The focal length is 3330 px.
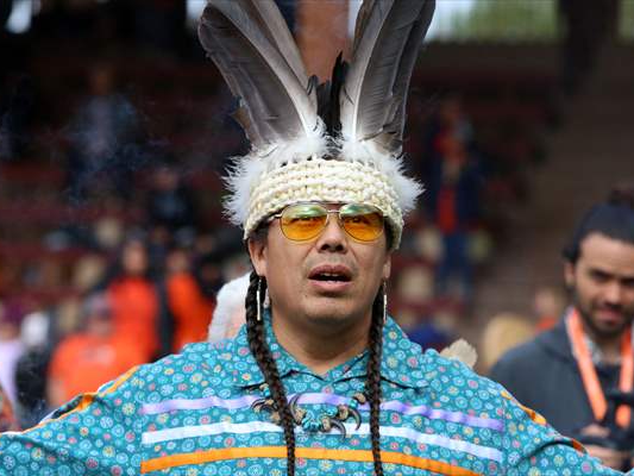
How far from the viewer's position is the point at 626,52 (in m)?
41.5

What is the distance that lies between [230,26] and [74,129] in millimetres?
5412

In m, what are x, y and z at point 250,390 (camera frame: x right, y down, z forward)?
(-0.15, 0.35, 7.54)

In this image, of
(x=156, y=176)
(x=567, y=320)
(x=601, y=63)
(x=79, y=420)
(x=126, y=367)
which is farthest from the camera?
(x=601, y=63)

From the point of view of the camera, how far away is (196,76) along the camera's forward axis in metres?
31.3

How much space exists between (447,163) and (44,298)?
3387 millimetres

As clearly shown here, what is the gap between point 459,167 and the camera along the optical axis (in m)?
26.3

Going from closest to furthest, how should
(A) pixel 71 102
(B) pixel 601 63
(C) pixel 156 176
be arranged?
1. (C) pixel 156 176
2. (A) pixel 71 102
3. (B) pixel 601 63

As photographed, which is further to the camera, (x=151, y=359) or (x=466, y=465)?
(x=151, y=359)

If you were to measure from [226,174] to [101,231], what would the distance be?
17.8 meters

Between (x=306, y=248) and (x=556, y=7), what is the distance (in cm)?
3776

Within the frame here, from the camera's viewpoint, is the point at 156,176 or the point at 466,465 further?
the point at 156,176

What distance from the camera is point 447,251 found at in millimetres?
27019

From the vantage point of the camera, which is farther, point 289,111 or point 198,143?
point 198,143

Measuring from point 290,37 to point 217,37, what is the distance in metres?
0.19

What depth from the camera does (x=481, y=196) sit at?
97.1 ft

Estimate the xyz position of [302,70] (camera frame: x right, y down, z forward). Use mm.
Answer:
(-34, -400, 7961)

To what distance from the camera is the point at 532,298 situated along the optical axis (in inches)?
1134

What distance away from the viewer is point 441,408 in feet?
24.8

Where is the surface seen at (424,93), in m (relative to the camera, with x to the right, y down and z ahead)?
(0.34, -0.46, 10.53)

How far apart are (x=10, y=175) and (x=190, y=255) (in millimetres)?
8534

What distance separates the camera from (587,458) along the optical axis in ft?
24.8

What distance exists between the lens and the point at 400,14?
8.08 metres
